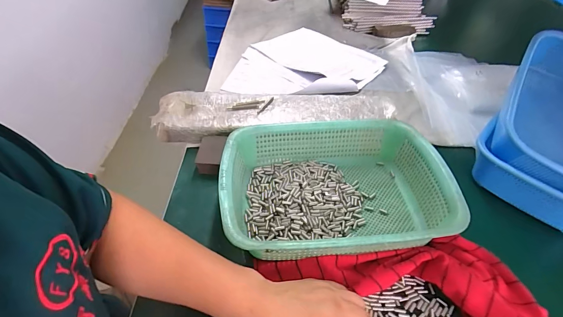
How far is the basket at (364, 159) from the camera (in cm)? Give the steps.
Edges: (219, 202), (456, 181)
Actual size ≈ 33.6 cm
Size in the image = √((456 - 219)² + (202 - 181)²) = 238 px
Focal length ≈ 320 px
Depth = focal length × actual size / size in the image = 320 × 33.6 / 238 = 45.2 cm
